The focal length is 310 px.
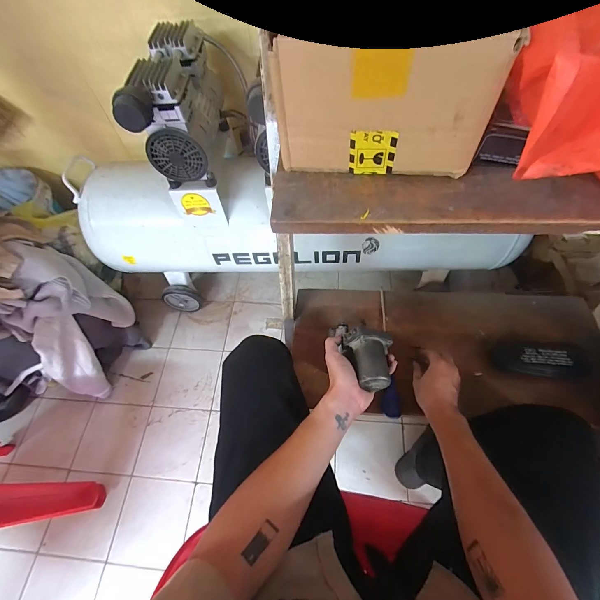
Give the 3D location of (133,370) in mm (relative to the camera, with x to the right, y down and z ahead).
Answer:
(-566, 239, 1053)

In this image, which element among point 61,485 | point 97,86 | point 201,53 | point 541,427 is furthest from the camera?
point 97,86

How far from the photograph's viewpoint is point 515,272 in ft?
3.546

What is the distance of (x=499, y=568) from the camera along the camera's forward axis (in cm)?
31.3

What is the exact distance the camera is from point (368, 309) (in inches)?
26.30

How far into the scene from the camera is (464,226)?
31.5cm

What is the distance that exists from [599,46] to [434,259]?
629 mm

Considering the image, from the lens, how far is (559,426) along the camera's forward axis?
16.87 inches

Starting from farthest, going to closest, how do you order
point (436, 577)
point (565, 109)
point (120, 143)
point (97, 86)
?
1. point (120, 143)
2. point (97, 86)
3. point (436, 577)
4. point (565, 109)

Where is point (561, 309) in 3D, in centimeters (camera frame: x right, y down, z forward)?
(53.0, 2.0, 62.7)

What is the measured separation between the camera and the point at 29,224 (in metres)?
0.908

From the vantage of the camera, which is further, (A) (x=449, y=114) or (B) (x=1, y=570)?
(B) (x=1, y=570)

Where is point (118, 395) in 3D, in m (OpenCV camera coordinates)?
(-0.591, 0.311, 1.009)

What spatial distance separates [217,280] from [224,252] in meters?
0.363

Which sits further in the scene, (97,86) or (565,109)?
(97,86)

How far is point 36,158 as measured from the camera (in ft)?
3.547

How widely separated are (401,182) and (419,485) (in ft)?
2.672

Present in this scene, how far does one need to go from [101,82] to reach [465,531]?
3.958ft

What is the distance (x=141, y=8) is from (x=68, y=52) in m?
0.236

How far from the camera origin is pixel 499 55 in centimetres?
23.9

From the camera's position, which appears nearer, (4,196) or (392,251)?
(392,251)

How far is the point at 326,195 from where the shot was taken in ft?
1.111

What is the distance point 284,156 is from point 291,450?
363mm
